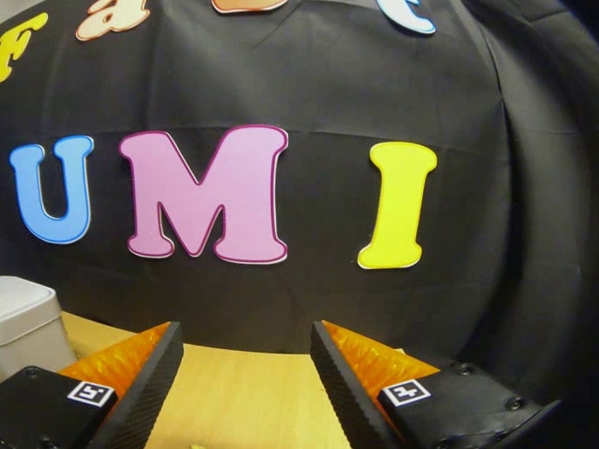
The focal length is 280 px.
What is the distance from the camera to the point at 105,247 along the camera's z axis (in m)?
0.502

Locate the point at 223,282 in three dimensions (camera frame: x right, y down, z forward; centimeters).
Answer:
(-15.0, 13.7, 52.9)

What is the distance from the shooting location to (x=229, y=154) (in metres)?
0.458

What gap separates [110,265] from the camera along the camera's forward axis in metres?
0.515

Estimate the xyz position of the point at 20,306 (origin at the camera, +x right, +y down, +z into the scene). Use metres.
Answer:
(-0.397, 0.152, 0.225)

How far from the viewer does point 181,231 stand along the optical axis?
1.614 ft

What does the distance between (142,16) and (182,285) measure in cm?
73.1

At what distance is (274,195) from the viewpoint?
0.482 meters

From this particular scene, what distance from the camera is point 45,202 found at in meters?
0.459

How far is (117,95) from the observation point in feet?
1.366

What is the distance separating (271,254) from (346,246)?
14.4 cm

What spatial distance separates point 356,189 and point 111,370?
1.544 ft

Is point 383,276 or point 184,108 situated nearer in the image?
point 184,108

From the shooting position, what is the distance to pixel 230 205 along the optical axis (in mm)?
482

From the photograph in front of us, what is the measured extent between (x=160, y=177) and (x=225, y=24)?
15.56 inches

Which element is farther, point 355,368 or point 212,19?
point 212,19
